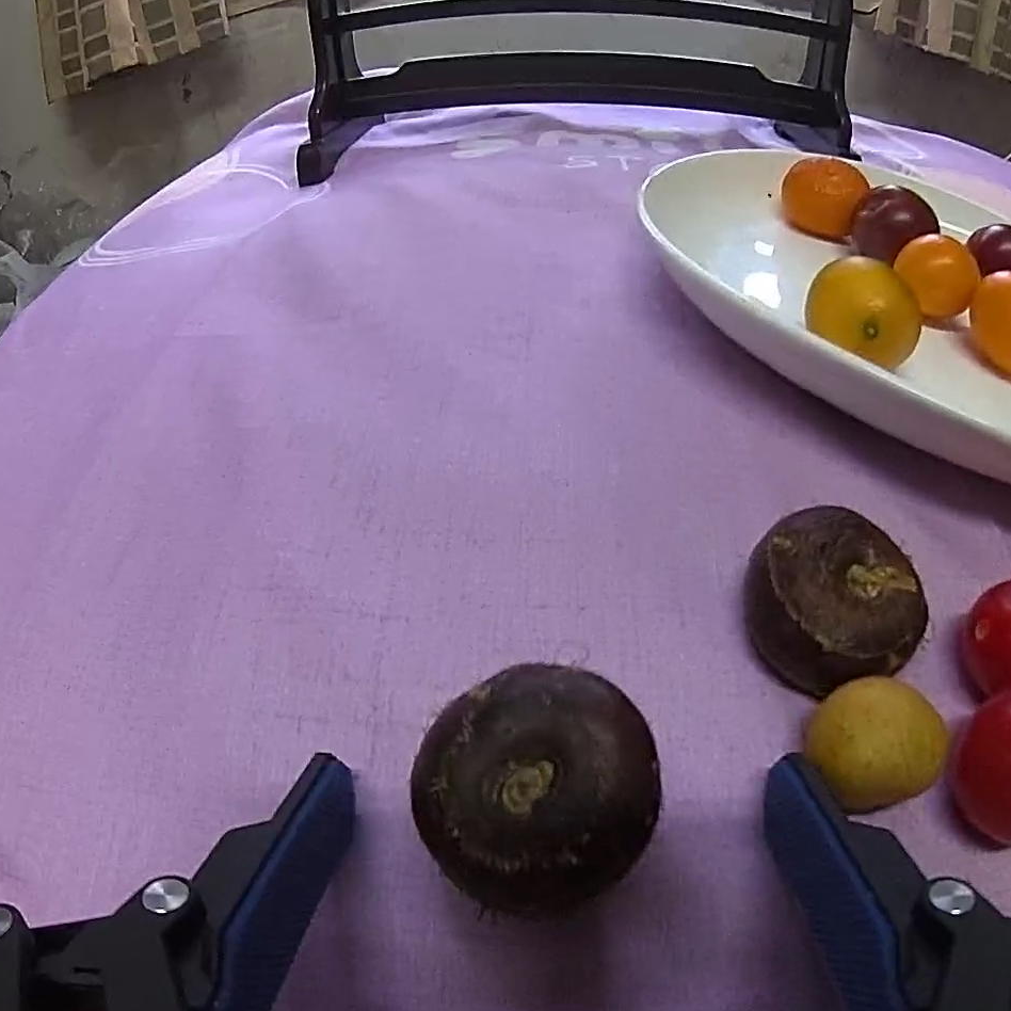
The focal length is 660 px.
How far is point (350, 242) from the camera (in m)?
0.246
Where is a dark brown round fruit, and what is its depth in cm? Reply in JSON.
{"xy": [533, 772], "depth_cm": 10.2}
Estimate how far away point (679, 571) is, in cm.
14.7
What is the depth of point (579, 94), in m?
0.350
